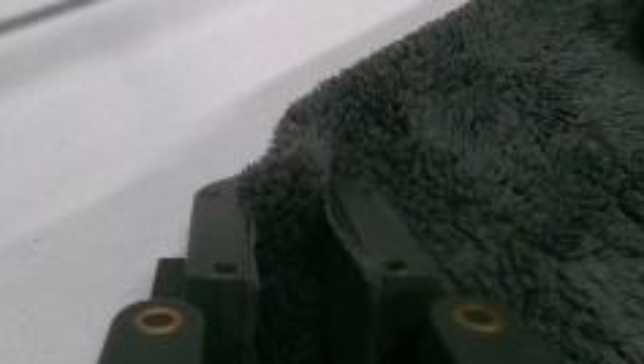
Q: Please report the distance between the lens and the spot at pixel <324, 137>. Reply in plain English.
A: From the lens, the spot at pixel <324, 137> is about 0.104 metres away.
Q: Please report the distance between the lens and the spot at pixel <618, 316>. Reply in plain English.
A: From the lens, the spot at pixel <618, 316> is about 0.107 metres away.
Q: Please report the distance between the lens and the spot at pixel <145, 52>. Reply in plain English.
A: From the lens, the spot at pixel <145, 52> is about 0.131 metres away.
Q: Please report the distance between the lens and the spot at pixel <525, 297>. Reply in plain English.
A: From the lens, the spot at pixel <525, 297> is about 0.104 metres away.
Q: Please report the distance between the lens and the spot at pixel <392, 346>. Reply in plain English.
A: From the lens, the spot at pixel <392, 346> is about 0.075 metres away.
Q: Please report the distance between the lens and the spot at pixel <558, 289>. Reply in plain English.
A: From the lens, the spot at pixel <558, 289> is about 0.107 metres away.
